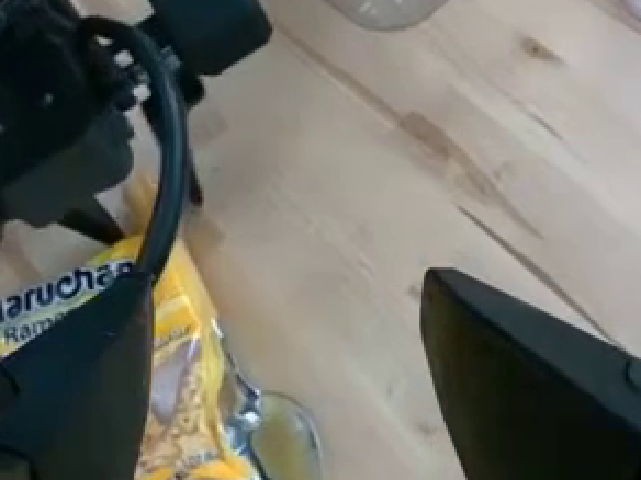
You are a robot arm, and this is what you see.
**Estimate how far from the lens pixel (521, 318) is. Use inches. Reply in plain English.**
The z-distance from the camera to pixel (521, 318) is 3.7 in.

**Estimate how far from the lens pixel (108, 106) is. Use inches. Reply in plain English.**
The z-distance from the camera to pixel (108, 106) is 9.2 in.

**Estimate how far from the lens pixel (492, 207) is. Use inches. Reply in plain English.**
The z-distance from the camera to pixel (492, 207) is 13.0 in.

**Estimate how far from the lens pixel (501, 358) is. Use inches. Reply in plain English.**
The z-distance from the camera to pixel (501, 358) is 3.7 in.

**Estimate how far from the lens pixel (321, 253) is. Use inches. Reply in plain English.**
The z-distance from the camera to pixel (321, 253) is 13.3 in.

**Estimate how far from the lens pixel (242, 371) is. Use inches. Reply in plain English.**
The z-distance from the camera to pixel (242, 371) is 12.9 in.

